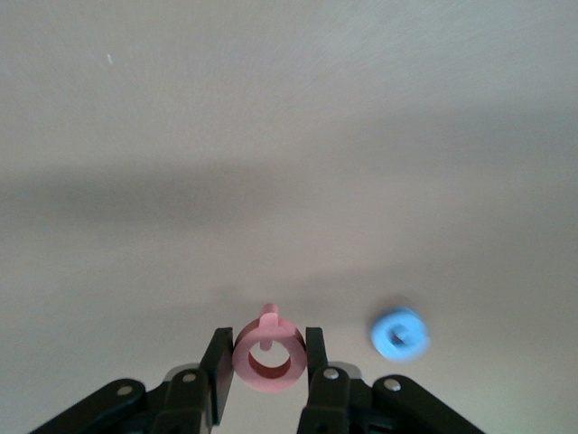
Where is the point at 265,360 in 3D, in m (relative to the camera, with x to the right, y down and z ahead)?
(-0.016, 0.088, 0.216)

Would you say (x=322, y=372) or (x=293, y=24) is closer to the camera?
(x=322, y=372)

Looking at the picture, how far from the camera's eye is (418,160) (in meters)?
0.184

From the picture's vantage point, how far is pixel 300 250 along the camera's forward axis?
19.5cm

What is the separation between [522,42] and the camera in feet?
0.558

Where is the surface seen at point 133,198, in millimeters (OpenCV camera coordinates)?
(-82, -10, 181)

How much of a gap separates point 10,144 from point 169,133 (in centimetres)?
7.8

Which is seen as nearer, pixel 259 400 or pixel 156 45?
pixel 156 45

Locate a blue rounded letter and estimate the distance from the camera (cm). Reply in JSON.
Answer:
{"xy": [399, 334], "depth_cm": 20.9}

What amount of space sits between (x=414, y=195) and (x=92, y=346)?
0.206 m

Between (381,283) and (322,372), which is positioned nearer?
(322,372)

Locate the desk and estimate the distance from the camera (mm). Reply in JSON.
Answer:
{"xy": [289, 136], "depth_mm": 176}

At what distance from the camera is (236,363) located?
14.8 cm

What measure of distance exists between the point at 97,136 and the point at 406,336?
203 mm

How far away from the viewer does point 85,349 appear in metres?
0.206

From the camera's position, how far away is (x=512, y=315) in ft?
0.712

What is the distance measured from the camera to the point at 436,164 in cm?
18.5

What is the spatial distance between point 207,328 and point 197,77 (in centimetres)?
13.9

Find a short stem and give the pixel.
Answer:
(268,357)

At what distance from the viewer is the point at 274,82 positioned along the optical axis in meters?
0.168
